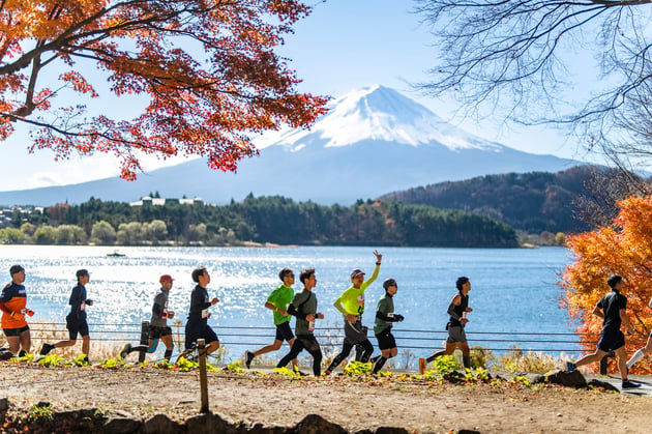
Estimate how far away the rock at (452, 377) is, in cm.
992.2
